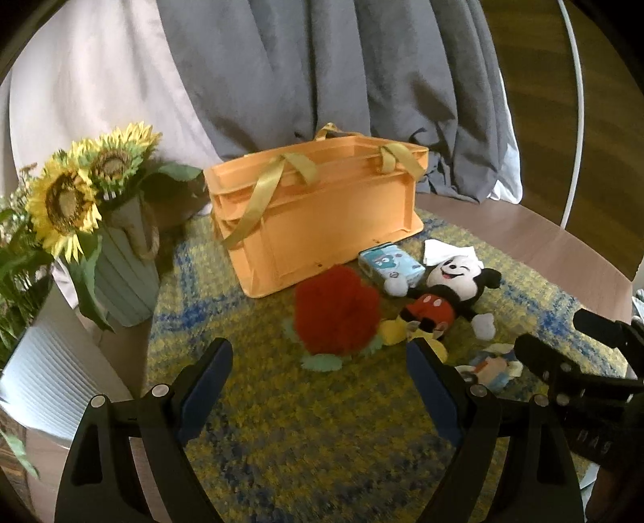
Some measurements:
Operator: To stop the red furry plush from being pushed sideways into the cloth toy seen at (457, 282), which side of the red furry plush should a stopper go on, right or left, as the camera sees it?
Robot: Right
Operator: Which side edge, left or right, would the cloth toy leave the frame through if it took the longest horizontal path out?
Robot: Left
